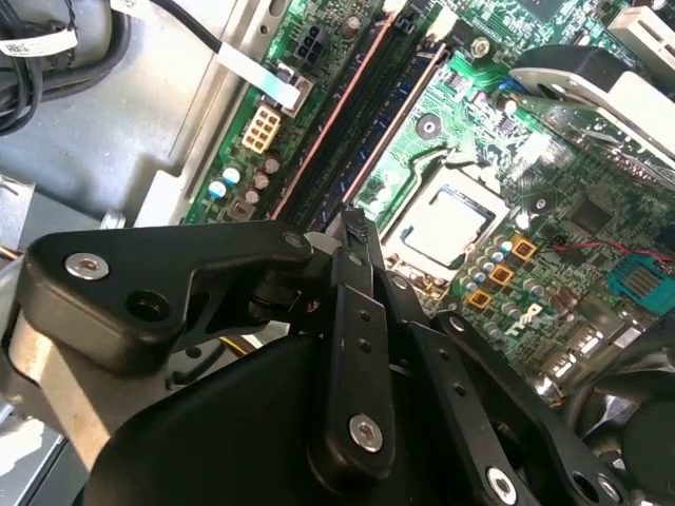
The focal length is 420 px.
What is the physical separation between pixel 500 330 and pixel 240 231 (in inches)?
7.81

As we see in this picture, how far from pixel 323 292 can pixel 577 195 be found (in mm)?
177

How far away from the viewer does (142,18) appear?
0.606ft

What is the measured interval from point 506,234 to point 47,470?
0.23 m

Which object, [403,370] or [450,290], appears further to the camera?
[450,290]

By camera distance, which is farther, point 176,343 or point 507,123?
point 507,123

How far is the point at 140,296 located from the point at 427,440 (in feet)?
0.19

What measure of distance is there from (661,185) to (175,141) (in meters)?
0.22

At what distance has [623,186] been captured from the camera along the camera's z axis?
217mm

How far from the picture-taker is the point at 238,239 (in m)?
0.10

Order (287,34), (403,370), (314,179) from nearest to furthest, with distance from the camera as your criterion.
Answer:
(403,370), (287,34), (314,179)

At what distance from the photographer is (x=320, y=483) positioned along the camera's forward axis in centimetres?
6.0

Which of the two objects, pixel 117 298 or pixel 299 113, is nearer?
pixel 117 298

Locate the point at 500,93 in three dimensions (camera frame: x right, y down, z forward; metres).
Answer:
(0.076, -0.074, 0.192)

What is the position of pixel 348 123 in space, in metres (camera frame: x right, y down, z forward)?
(0.005, -0.058, 0.187)

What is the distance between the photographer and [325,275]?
0.11 meters

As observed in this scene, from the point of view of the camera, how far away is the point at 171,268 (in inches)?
3.12

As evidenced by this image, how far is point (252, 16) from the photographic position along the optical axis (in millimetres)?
184

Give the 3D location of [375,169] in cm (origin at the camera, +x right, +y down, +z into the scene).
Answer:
(1.9, -4.1, 20.5)

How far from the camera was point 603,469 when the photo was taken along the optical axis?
0.273ft

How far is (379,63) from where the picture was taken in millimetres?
176

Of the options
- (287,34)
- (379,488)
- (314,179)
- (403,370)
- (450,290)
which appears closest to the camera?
(379,488)
